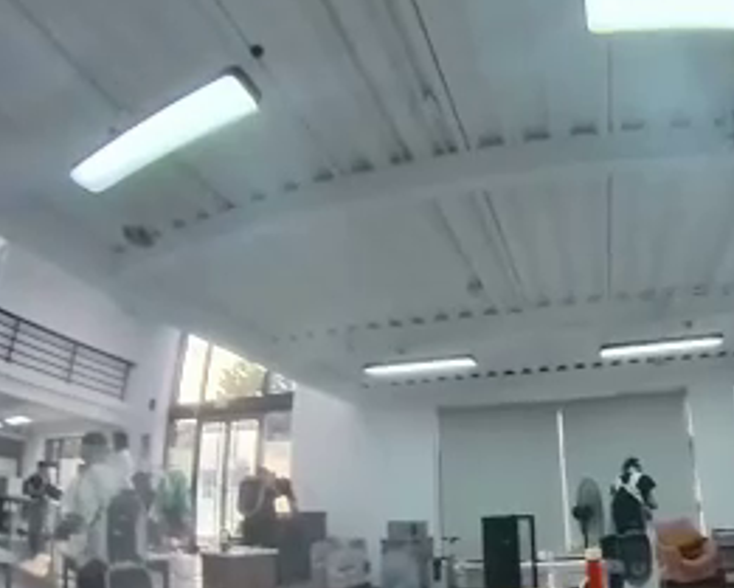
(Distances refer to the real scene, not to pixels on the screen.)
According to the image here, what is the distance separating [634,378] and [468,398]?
2.069 metres

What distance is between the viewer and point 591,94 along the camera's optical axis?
174.7cm

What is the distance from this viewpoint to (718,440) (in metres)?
3.342

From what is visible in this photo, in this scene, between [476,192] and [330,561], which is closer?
[476,192]

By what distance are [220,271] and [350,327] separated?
137.5cm

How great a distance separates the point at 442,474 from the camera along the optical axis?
4.965 m

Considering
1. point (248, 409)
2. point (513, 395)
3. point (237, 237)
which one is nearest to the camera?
point (237, 237)

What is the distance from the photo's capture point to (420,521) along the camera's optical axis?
488.0 centimetres

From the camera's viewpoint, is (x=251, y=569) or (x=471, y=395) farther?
(x=471, y=395)

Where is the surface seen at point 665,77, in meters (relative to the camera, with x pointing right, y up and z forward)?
(1.177, 1.047, 1.532)

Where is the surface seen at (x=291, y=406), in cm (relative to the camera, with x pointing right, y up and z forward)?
(-110.3, -151.4, 620.4)

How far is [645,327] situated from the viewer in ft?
11.007

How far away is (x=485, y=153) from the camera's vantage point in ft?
7.216

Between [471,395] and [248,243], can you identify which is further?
[471,395]

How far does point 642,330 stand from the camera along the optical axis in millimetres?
3407

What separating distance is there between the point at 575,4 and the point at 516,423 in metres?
4.356

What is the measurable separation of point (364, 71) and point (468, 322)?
2637 mm

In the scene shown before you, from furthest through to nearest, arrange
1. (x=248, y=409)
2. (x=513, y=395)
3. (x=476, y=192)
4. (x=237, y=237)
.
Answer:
(x=248, y=409), (x=513, y=395), (x=237, y=237), (x=476, y=192)

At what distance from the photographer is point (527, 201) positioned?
2478 millimetres

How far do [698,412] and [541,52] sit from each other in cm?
418.2

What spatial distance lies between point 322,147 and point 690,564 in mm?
4724

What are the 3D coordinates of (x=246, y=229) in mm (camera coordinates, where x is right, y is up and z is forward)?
(-754, 403, 2907)

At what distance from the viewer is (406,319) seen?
4228 millimetres
